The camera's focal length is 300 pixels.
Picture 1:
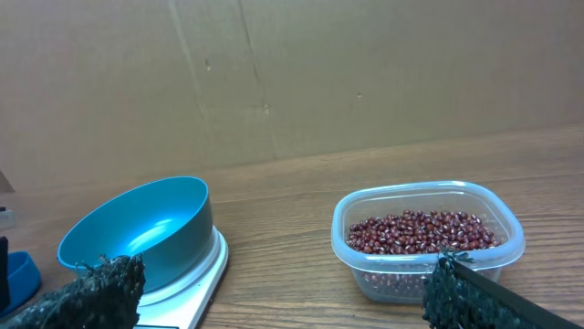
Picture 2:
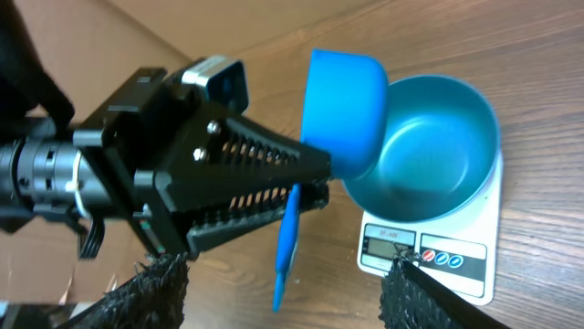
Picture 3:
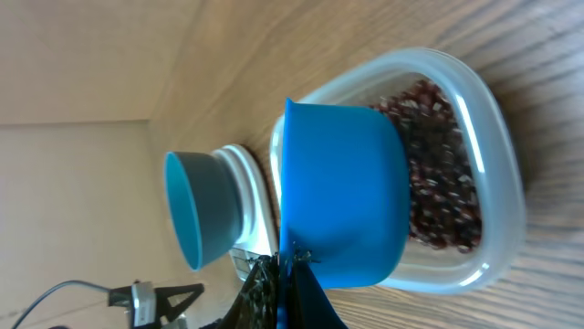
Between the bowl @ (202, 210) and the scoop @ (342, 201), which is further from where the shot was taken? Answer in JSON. {"value": "bowl"}
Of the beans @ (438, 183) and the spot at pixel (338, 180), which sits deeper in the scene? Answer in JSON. {"value": "beans @ (438, 183)"}
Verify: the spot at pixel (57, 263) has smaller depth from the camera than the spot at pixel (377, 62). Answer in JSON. {"value": false}
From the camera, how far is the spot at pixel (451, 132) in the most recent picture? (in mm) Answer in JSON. {"value_mm": 145}
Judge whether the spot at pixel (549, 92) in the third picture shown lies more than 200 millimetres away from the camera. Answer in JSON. {"value": false}
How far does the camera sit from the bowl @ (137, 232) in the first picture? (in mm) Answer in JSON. {"value_mm": 405}
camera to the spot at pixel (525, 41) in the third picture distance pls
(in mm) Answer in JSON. {"value_mm": 151}
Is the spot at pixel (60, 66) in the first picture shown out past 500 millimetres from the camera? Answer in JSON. {"value": true}
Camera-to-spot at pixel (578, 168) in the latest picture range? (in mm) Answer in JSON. {"value_mm": 142}
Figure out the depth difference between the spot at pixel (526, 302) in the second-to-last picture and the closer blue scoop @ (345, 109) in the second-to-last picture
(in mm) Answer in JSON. {"value_mm": 130}
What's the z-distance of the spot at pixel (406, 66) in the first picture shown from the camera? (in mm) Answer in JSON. {"value_mm": 537}
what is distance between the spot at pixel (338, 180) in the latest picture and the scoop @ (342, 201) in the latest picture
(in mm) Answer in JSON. {"value_mm": 8}
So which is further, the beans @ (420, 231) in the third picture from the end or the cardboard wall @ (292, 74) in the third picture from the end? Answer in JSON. {"value": "cardboard wall"}
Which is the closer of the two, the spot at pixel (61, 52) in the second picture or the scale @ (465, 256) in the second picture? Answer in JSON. {"value": "scale @ (465, 256) in the second picture"}
